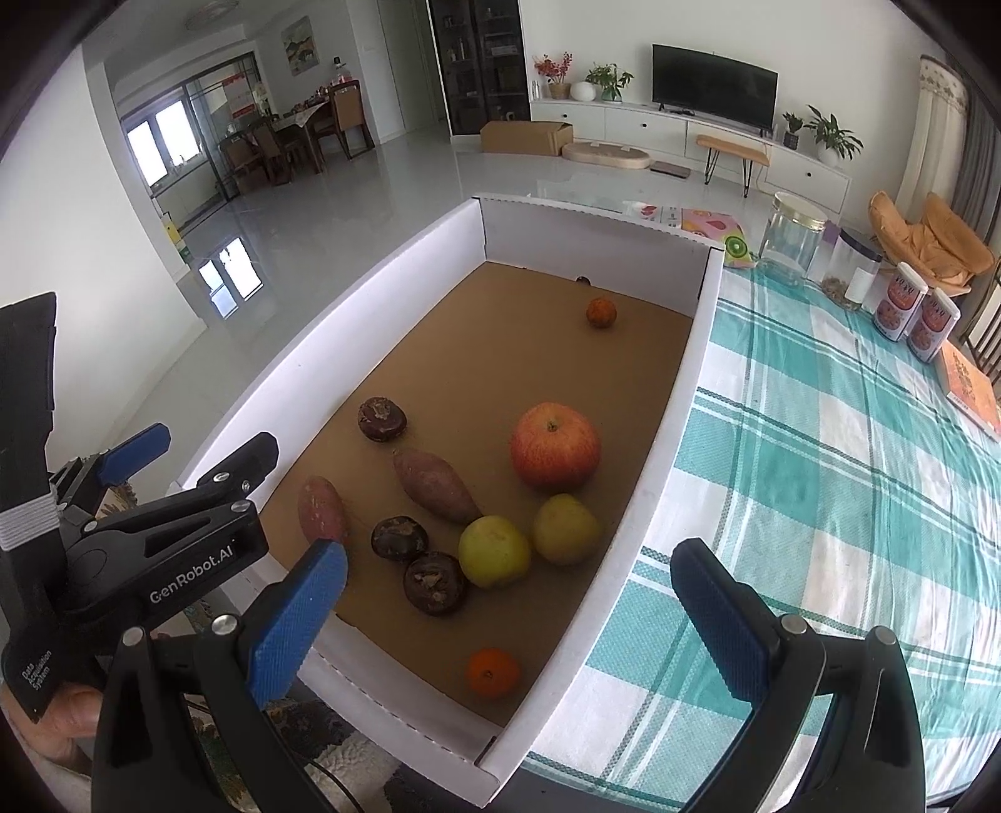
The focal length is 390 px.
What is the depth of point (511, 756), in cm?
12.5
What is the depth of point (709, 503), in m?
0.280
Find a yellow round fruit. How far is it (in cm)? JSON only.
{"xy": [564, 529], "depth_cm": 24.1}
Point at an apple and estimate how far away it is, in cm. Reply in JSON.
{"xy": [554, 444], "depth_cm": 26.4}
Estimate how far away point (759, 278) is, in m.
0.443
